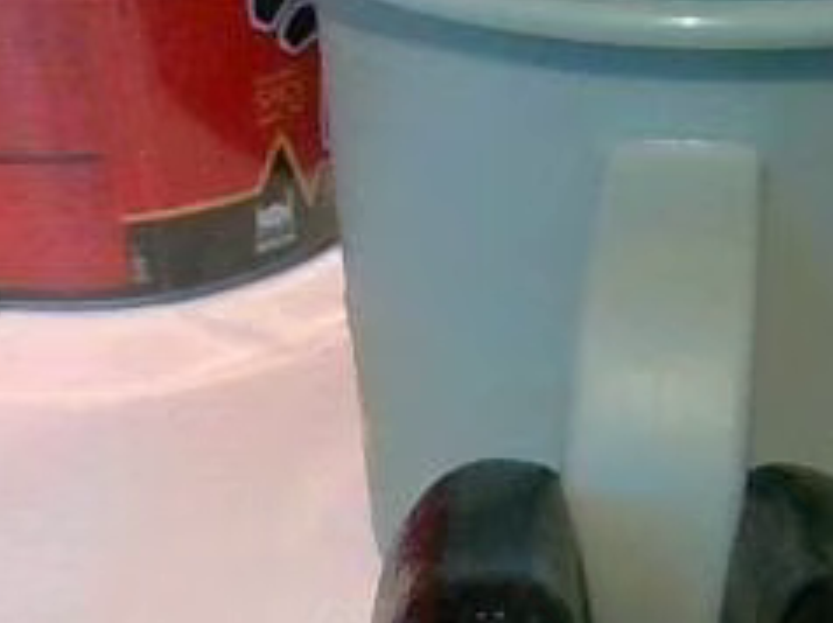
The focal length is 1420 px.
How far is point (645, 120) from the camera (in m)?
0.109
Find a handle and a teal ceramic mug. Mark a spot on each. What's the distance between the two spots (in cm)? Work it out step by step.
Handle: pixel (666, 316), depth: about 9.8 cm
Teal ceramic mug: pixel (708, 89), depth: about 10.8 cm
Difference across the image: about 1.9 cm
Depth difference = 10.8 - 9.8 = 1.0 cm
Distance = sqrt(difference across the image^2 + depth difference^2) = sqrt(1.9^2 + 1.0^2) = 2.1 cm
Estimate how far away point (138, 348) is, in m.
0.207
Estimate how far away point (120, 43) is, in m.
0.196
